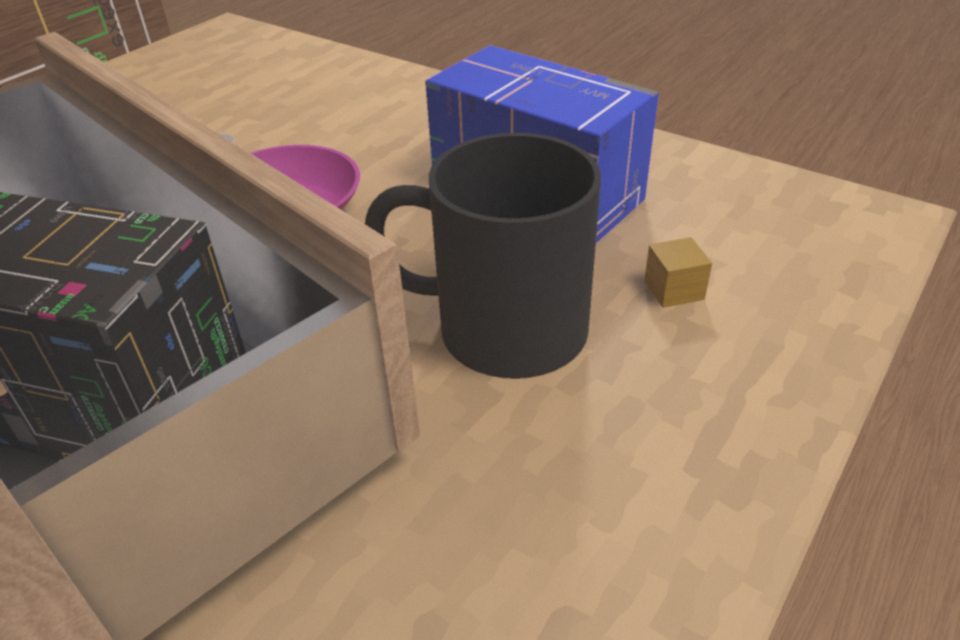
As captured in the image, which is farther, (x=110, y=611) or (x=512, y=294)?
(x=512, y=294)

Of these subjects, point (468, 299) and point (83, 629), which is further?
point (468, 299)

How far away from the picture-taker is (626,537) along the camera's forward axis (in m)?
0.313

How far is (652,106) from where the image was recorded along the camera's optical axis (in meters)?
0.451

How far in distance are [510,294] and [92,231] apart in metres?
0.171

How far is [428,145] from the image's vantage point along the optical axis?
22.12 inches

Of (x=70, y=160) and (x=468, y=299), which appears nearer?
(x=468, y=299)

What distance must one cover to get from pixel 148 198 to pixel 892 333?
14.94 inches

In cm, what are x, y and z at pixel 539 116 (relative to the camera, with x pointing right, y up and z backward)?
(3.3, 11.3, -43.2)

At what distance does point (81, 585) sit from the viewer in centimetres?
24.1

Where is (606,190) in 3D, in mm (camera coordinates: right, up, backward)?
(72, 74, -446)

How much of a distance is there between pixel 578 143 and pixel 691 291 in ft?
0.330

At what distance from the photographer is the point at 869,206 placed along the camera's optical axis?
1.594 feet

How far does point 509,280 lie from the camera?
0.342m

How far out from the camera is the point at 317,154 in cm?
52.1

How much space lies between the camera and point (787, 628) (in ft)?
4.090

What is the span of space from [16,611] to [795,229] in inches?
16.92
